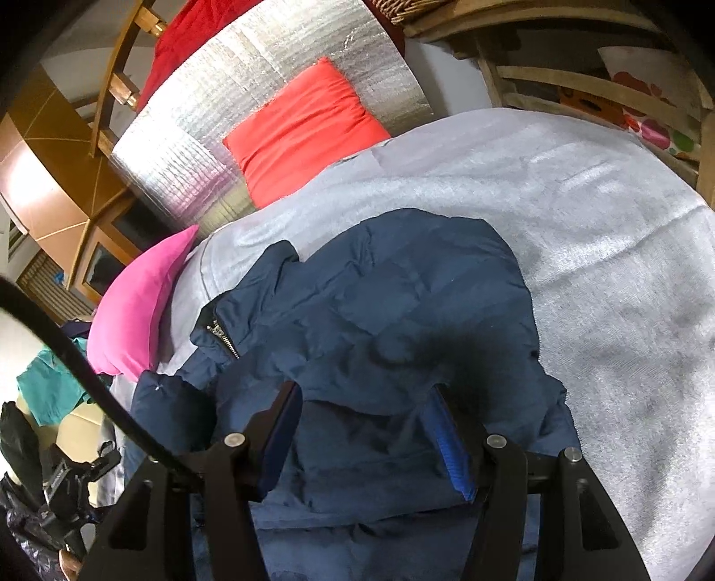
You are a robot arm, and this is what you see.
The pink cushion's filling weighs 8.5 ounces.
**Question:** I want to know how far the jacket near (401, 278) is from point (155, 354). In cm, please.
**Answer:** 56.0 centimeters

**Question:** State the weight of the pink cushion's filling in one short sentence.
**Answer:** The pink cushion's filling weighs 8.5 ounces.

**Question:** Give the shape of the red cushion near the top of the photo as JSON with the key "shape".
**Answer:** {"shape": "square"}

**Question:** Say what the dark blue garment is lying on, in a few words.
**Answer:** on a grey cover

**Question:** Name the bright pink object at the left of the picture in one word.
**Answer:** pillow

